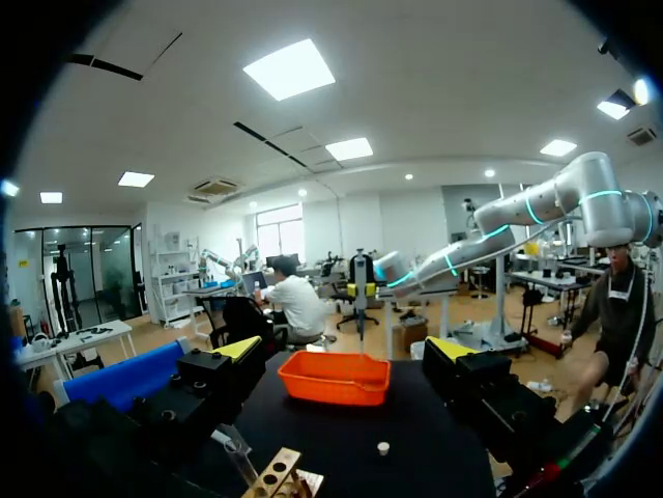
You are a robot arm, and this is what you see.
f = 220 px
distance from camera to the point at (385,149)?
Around 3.10m
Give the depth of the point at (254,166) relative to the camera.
Around 3.13m
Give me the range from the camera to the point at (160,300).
Around 3.21m
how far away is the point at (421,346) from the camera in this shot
Around 1.74m
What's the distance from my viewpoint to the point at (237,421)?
Around 0.39m
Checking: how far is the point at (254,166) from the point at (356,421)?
Around 3.61m
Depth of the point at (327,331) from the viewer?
Around 3.07m
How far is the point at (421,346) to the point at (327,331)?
Around 1.63m
